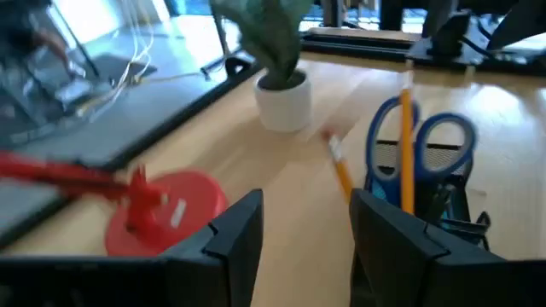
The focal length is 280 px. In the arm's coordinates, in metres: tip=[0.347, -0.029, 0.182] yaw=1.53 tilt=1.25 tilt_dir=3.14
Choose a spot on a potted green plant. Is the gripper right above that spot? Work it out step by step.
Potted green plant: pixel (281, 94)
Going straight down, the gripper lands: below the picture
Gap right in the picture ≈ -0.014 m
Gap up in the picture ≈ 0.315 m
Picture right, in the arm's axes = (cos(yaw), sin(yaw)) = (cos(1.53), sin(1.53)) = (0.041, 0.999)
Picture up, in the arm's axes = (-sin(yaw), cos(yaw)) = (-0.999, 0.041)
Move = gap right × picture right + gap up × picture up = -0.014 × (0.041, 0.999) + 0.315 × (-0.999, 0.041) = (-0.315, -0.001) m
New position = tip + move = (0.347, -0.029) + (-0.315, -0.001) = (0.032, -0.030) m
Length of the move = √((-0.315)² + (-0.001)²) = 0.315 m
Lined up (within 0.02 m)? 0.315 ≥ 0.02, so no
